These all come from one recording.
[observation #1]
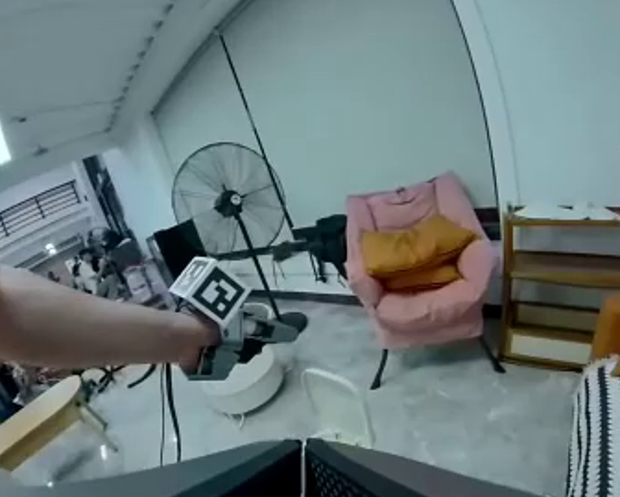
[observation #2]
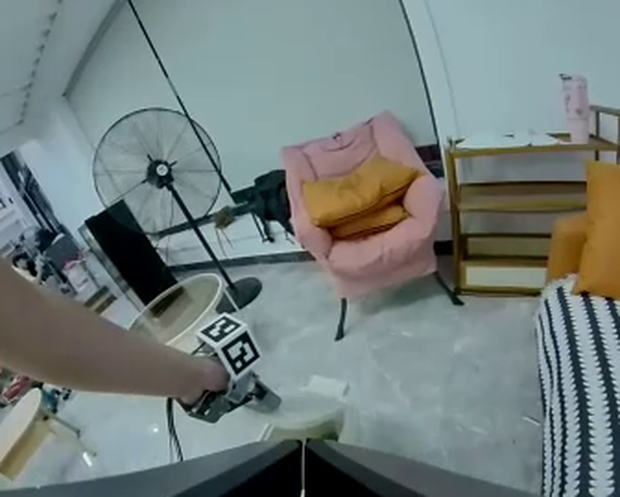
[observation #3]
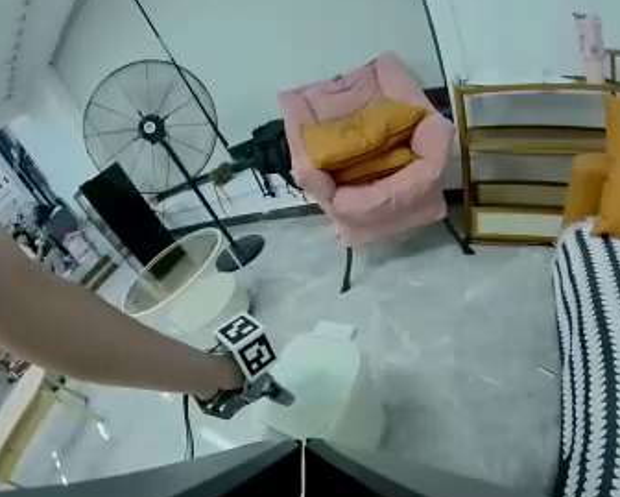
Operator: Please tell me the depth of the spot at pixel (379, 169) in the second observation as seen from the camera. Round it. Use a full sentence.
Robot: By my estimate, the spot at pixel (379, 169) in the second observation is 1.2m from the camera.
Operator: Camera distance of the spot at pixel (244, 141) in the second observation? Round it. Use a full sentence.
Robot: The scene depth at the spot at pixel (244, 141) in the second observation is 2.0m.
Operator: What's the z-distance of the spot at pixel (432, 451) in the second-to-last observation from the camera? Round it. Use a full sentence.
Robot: The camera is separated from the spot at pixel (432, 451) in the second-to-last observation by 0.7m.
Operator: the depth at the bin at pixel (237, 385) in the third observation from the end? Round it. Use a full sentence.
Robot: The camera's distance to the bin at pixel (237, 385) in the third observation from the end comes out to 1.3m.
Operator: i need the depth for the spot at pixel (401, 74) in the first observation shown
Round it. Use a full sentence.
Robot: The range from the camera to the spot at pixel (401, 74) in the first observation shown is 1.5m.
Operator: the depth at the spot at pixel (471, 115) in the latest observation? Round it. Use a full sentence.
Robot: The scene depth at the spot at pixel (471, 115) in the latest observation is 1.2m.
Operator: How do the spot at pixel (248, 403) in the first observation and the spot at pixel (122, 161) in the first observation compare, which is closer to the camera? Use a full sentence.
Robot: Of the spot at pixel (248, 403) in the first observation and the spot at pixel (122, 161) in the first observation, the one in front from the camera's view is the spot at pixel (248, 403) in the first observation.
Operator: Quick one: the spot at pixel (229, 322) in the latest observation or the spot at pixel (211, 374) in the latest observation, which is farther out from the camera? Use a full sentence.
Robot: Out of the spot at pixel (211, 374) in the latest observation and the spot at pixel (229, 322) in the latest observation, the one further from the camera is the spot at pixel (229, 322) in the latest observation.
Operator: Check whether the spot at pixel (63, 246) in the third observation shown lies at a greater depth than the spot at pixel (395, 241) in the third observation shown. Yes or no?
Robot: yes
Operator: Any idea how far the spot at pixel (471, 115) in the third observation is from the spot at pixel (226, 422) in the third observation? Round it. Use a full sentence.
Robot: Between the spot at pixel (471, 115) in the third observation and the spot at pixel (226, 422) in the third observation, the distance is 1.8m.
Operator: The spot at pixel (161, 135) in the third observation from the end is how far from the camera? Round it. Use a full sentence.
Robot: Seen from the camera, the spot at pixel (161, 135) in the third observation from the end lies at a depth of 3.4m.
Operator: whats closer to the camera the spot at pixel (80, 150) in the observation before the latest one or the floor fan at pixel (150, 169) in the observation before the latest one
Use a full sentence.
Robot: Of the two, the spot at pixel (80, 150) in the observation before the latest one and the floor fan at pixel (150, 169) in the observation before the latest one, the one nearest the camera is the floor fan at pixel (150, 169) in the observation before the latest one.
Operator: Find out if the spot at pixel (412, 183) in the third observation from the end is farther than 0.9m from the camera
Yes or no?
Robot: yes
